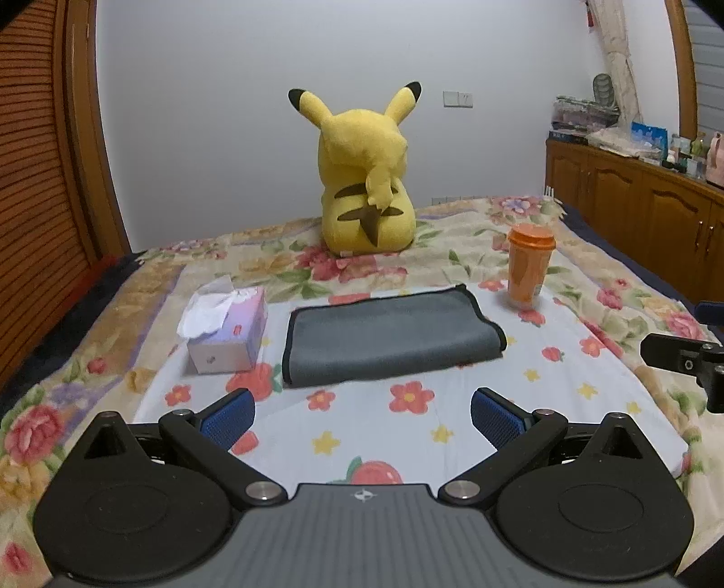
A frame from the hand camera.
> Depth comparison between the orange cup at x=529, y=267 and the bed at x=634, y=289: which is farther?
bed
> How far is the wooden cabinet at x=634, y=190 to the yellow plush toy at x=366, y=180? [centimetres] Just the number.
128.6
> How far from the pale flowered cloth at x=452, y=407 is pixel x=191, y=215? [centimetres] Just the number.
181.2
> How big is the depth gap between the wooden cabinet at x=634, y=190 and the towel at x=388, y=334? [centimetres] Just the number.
59.6
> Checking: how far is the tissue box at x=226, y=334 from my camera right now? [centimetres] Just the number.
42.8
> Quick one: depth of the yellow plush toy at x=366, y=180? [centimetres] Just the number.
71.2
